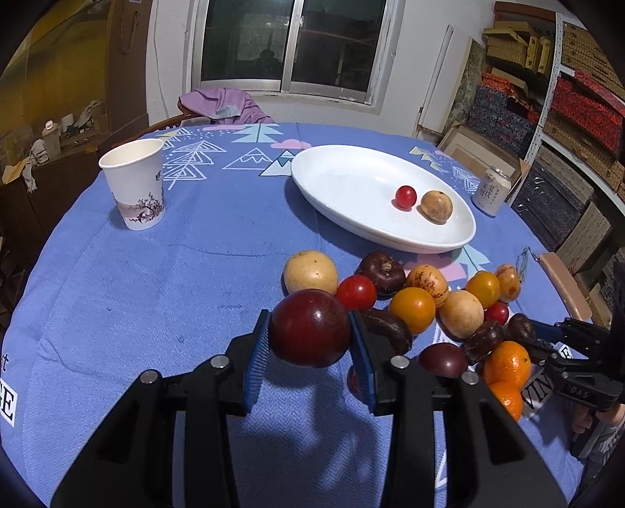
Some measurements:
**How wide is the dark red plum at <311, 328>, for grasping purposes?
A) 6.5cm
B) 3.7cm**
B)

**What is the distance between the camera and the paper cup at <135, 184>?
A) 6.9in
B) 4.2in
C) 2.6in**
A)

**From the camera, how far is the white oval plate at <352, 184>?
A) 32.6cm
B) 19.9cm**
A)

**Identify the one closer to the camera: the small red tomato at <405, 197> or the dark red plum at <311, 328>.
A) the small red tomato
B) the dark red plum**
B)

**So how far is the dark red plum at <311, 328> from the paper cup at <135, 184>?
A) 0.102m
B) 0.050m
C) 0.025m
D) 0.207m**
D)

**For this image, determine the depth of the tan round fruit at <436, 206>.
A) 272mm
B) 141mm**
A)

